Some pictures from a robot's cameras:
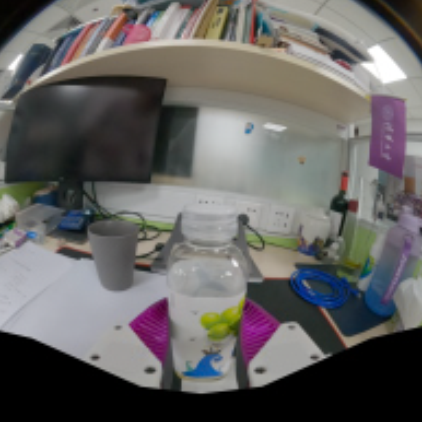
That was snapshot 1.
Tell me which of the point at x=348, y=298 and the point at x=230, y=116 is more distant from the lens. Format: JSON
{"value": "point at x=230, y=116"}
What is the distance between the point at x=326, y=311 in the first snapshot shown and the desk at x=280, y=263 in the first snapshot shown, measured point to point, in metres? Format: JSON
{"value_m": 0.210}
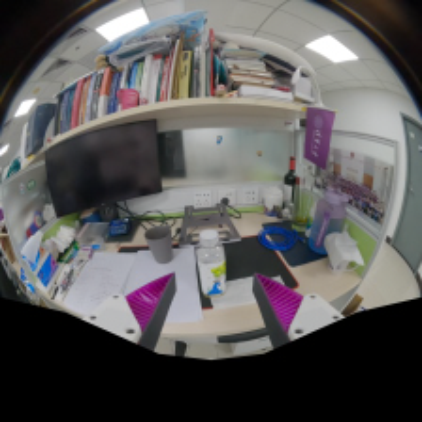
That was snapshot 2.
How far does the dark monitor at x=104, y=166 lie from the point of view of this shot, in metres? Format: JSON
{"value_m": 0.545}
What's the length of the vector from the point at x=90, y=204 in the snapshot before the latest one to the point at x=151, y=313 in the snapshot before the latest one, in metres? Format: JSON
{"value_m": 0.611}
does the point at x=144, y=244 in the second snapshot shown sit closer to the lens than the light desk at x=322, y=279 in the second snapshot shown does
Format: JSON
{"value": false}
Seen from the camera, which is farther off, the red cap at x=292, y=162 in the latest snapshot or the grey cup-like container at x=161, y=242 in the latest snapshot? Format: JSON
{"value": "red cap"}
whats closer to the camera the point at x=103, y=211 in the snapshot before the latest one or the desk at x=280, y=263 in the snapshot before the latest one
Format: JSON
{"value": "desk at x=280, y=263 in the snapshot before the latest one"}
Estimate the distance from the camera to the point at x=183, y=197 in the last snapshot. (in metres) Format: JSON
{"value_m": 0.769}
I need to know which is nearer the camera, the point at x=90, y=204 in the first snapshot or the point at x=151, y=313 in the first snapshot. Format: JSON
{"value": "point at x=151, y=313 in the first snapshot"}
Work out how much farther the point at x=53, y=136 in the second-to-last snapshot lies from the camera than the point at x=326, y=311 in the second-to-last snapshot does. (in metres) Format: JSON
{"value_m": 0.098}
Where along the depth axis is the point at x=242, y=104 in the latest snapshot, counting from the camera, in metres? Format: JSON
{"value_m": 0.419}
